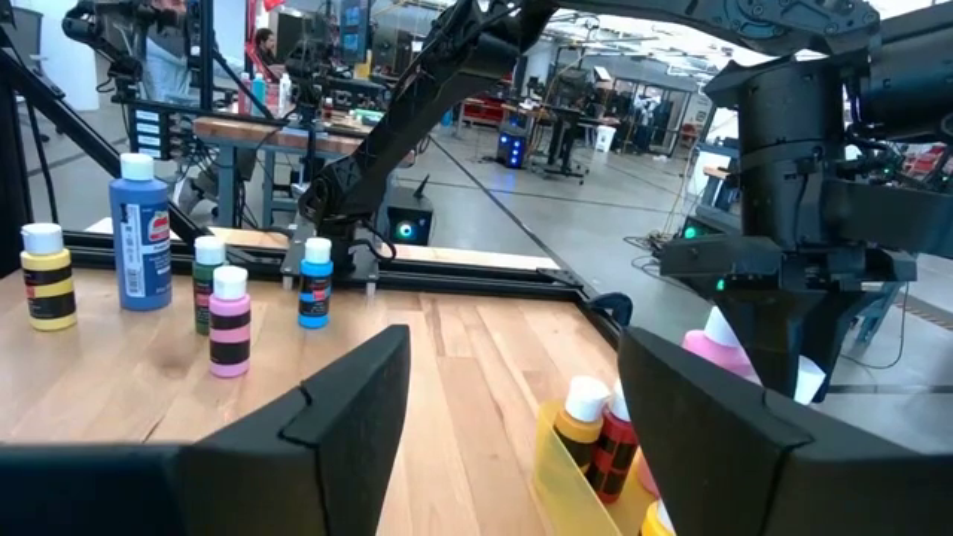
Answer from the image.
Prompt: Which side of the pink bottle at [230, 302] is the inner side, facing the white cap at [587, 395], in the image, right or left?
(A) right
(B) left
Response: (A) right

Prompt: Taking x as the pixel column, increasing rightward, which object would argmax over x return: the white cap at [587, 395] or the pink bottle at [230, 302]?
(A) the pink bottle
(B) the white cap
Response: (B) the white cap

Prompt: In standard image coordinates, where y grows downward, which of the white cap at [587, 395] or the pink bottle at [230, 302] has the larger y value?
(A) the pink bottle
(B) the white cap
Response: (B) the white cap

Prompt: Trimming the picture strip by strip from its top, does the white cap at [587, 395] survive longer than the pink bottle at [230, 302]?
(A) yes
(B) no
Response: (A) yes

